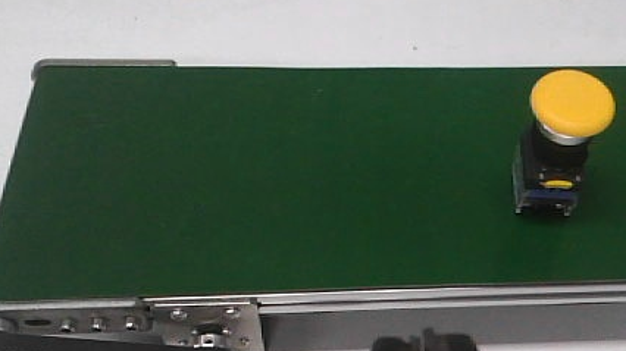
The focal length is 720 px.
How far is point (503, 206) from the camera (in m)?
0.378
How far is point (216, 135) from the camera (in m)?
0.391
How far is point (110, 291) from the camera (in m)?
0.335
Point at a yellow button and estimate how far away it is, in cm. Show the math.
Location: (572, 103)
Edges: (531, 103), (613, 103)
Size in pixels = 613 - 531 = 82 px
Actual size ≈ 3.7 cm
Distance = focal length · actual size / size in pixels = 720 · 3.7 / 82 = 32.5 cm
